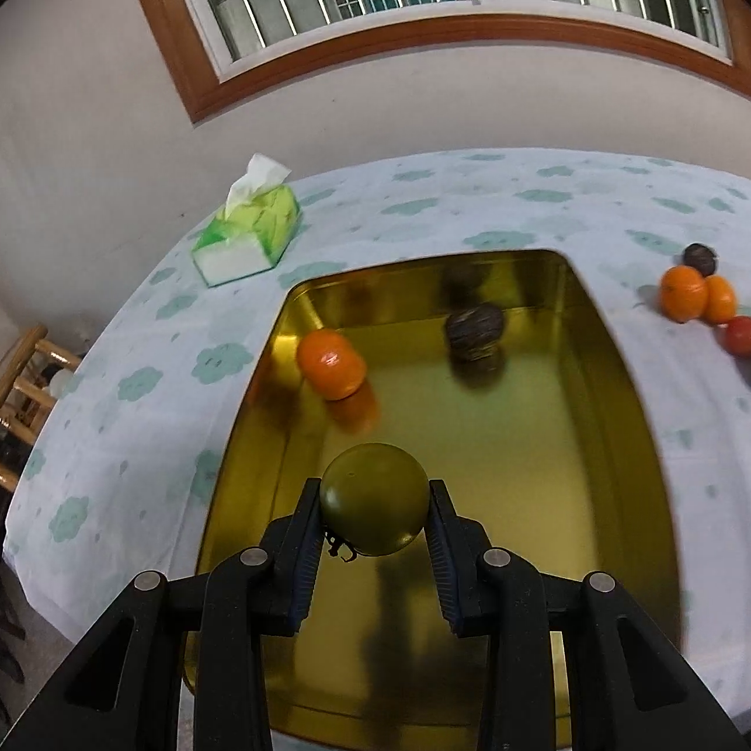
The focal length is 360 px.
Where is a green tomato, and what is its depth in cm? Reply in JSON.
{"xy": [375, 507], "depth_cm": 9.8}
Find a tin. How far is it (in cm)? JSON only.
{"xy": [629, 409], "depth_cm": 12.1}
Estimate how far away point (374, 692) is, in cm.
11.5
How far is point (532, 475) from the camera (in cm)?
15.9
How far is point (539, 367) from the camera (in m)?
0.196
